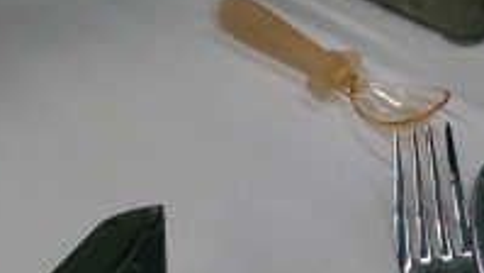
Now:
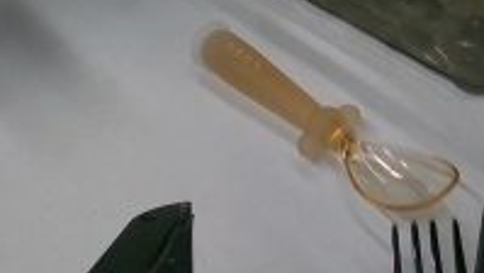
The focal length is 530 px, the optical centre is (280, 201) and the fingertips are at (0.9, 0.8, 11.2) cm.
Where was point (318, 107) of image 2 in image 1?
[323, 51]
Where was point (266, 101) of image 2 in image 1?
[276, 52]
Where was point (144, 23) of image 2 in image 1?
out of view
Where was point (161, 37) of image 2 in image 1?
[177, 9]
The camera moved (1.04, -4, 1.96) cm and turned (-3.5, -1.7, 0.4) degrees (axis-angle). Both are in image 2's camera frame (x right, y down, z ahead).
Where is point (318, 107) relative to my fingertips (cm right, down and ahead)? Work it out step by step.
Same point in image 1: (323, 51)
Lens distortion: small
Corrected for the turn = (323, 51) rotated by (3.5, 1.7, -0.4) degrees = (339, 15)
Parallax in y = 15 - 107 = -92 px
Pixels from centre = 15 - 201 = -186 px
Depth = (focal length * move down - pixels from centre * move ahead) / parallax = (530 * (-4) - (-186) * 1.96) / (-92) = (-2120 - (-364.56)) / (-92) = -1755.44 / (-92) = 19.1 cm
Right of the camera = (x - centre x) * depth / focal length = (318 - 280) * 19.1 / 530 = 1.4 cm
Down from the camera = (y - centre y) * depth / focal length = (107 - 201) * 19.1 / 530 = -3.4 cm
From the fingertips = (right, down, depth) - fingertips = (1.4, -3.4, 19.1) - (0.9, 0.8, 11.2) = (0.5, -4.2, 7.9) cm
Between the fingers? no
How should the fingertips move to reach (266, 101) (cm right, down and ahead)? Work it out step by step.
Same point in image 1: (276, 52)
Lens distortion: small
Corrected for the turn = (276, 52) rotated by (3.5, 1.7, -0.4) degrees = (291, 16)
Parallax in y = 16 - 101 = -85 px
Pixels from centre = 16 - 201 = -185 px
Depth = (focal length * move down - pixels from centre * move ahead) / parallax = (530 * (-4) - (-185) * 1.96) / (-85) = (-2120 - (-362.6)) / (-85) = -1757.4 / (-85) = 20.7 cm
Right of the camera = (x - centre x) * depth / focal length = (266 - 280) * 20.7 / 530 = -0.5 cm
Down from the camera = (y - centre y) * depth / focal length = (101 - 201) * 20.7 / 530 = -3.9 cm
From the fingertips = (right, down, depth) - fingertips = (-0.5, -3.9, 20.7) - (0.9, 0.8, 11.2) = (-1.4, -4.7, 9.5) cm
Between the fingers? no
